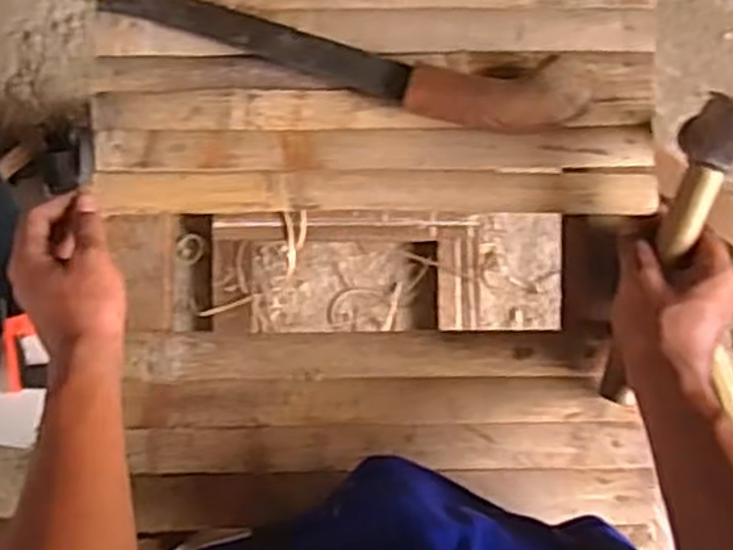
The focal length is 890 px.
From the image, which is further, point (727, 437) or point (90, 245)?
point (90, 245)

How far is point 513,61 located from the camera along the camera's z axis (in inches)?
26.09

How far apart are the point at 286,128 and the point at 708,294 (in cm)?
30.9

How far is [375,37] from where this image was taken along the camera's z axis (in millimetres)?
660

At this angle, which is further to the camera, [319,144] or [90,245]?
[319,144]

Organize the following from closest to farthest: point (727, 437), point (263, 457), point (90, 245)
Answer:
point (727, 437) < point (90, 245) < point (263, 457)

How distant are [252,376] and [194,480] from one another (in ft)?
0.278

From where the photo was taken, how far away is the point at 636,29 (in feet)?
2.197

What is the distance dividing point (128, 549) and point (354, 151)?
33.3 cm

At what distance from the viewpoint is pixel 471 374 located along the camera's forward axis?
0.637 meters

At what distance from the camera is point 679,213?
60.1 cm

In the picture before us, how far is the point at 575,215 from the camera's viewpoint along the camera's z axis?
26.45 inches

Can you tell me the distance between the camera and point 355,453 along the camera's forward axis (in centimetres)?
62.1

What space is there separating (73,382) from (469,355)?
27.7 centimetres

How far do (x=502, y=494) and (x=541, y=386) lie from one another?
0.082 meters

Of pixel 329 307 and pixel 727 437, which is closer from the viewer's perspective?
pixel 727 437

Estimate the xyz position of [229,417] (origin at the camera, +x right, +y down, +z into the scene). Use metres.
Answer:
(-0.097, 0.102, 0.623)

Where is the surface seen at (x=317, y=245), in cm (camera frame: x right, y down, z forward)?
(-7.7, -4.7, 139.6)

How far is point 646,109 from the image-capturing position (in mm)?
659

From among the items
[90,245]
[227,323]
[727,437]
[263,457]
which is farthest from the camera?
[227,323]

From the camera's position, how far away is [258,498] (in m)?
0.623

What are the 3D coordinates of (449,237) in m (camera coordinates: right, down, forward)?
(0.126, -0.057, 1.364)

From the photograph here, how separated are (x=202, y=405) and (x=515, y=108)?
11.95 inches
